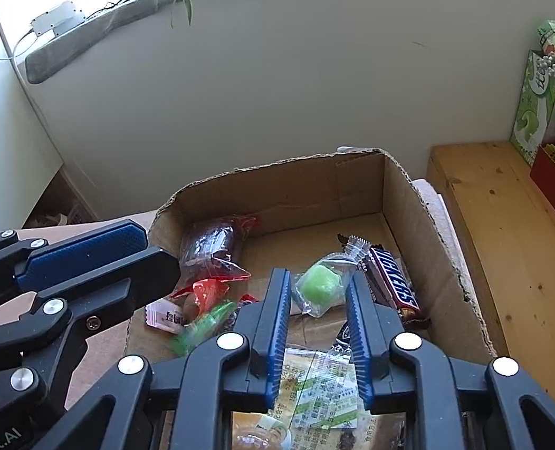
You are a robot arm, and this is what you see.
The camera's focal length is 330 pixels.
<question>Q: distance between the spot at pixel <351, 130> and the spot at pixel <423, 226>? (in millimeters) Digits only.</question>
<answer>519</answer>
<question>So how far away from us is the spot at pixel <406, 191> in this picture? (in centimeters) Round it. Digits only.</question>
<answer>19</answer>
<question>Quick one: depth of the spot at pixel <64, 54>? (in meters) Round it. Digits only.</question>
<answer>0.53</answer>
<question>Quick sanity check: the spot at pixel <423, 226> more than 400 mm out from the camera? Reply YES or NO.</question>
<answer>NO.</answer>
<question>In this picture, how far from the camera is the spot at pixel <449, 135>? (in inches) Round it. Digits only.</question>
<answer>25</answer>
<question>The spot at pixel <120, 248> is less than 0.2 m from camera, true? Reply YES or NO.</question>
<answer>YES.</answer>
